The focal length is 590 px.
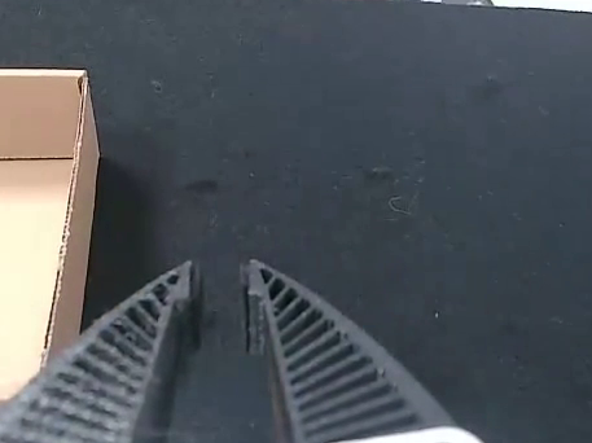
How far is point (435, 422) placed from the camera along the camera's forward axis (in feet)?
0.289

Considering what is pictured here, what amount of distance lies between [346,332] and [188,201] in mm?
172

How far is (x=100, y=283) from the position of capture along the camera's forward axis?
23.9 cm

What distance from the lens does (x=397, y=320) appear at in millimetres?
243

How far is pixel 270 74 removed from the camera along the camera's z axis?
329mm

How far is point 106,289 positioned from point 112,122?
10.0 centimetres

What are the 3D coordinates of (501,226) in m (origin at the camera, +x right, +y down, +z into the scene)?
(0.094, 0.002, 0.280)

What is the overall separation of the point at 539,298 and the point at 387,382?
18.3 cm

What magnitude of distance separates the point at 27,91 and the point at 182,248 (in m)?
0.101

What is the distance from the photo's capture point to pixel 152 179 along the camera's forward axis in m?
0.274

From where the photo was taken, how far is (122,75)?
318 mm

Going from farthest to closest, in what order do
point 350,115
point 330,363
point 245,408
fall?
1. point 350,115
2. point 245,408
3. point 330,363

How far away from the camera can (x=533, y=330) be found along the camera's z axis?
0.248 metres

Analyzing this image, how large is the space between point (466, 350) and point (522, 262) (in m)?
0.055

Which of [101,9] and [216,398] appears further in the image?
[101,9]

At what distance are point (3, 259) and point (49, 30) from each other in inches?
6.44

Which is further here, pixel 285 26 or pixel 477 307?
pixel 285 26

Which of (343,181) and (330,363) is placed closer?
(330,363)

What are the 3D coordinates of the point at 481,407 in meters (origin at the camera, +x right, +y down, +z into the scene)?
(0.067, 0.067, 0.226)

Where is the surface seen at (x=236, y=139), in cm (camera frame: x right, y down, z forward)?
(-3.0, -4.2, 29.5)

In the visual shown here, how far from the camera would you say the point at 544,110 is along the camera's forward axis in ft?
1.097

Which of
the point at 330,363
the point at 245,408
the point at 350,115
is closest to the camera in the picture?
the point at 330,363

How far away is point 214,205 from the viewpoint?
0.877 ft
